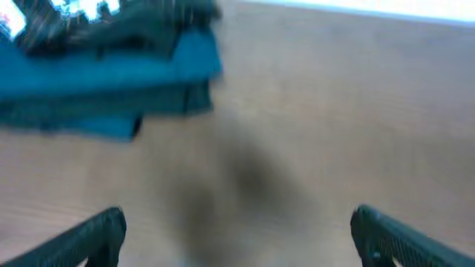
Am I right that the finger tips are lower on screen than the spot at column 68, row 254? No.
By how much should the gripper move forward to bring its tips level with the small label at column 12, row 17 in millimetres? The approach-axis offset between the TCP and the small label at column 12, row 17 is 172 mm.
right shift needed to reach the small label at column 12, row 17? no
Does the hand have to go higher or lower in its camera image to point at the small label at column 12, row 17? For the jaws to point directly at the small label at column 12, row 17, the camera frame direction is up.
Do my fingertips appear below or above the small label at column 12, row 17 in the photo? The fingertips appear below the small label at column 12, row 17 in the photo.
